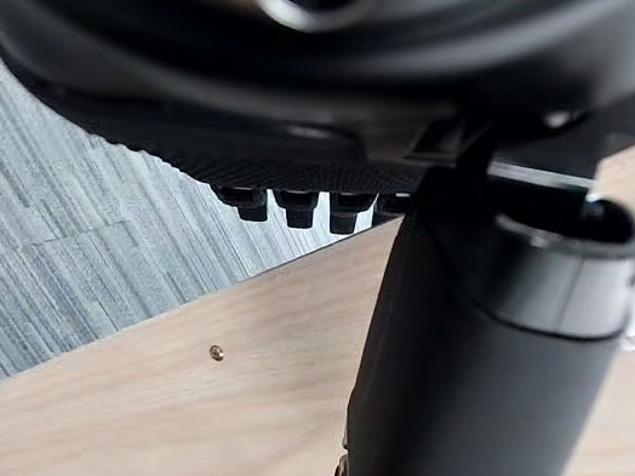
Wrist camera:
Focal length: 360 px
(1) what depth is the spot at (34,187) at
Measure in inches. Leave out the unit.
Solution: 30.4
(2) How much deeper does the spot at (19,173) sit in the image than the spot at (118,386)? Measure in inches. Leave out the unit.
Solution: 21.8
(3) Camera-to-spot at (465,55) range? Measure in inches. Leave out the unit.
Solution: 1.6
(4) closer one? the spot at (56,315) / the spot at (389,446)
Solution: spot at (389,446)
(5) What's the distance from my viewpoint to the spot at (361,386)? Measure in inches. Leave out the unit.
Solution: 2.4
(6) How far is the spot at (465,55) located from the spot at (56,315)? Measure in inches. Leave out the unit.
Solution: 34.3
